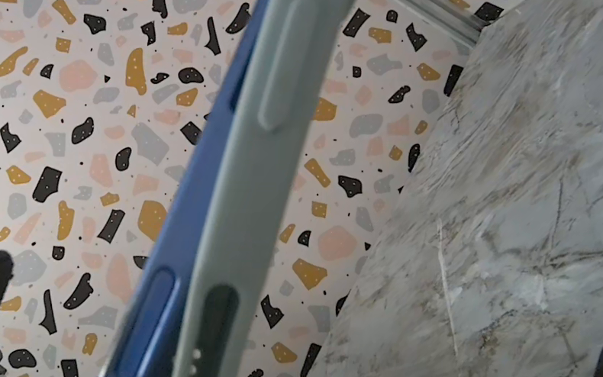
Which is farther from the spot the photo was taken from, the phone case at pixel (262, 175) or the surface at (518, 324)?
the surface at (518, 324)

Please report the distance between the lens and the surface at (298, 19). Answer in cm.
6.3 cm

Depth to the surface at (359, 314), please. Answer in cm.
72.1 cm

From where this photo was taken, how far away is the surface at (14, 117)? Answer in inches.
29.9 in

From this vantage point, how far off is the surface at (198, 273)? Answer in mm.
64 mm

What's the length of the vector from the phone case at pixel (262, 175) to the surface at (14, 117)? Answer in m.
0.845 m

